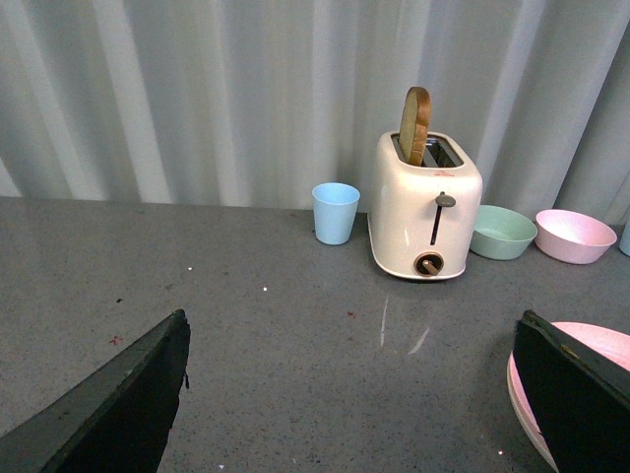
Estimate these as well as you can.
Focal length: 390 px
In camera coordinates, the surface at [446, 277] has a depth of 55.4 centimetres.
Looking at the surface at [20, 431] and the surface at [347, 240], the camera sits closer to the surface at [20, 431].
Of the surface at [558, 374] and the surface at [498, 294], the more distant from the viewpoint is the surface at [498, 294].
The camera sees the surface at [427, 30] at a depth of 59.2 centimetres.
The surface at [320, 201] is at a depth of 61.5 centimetres.
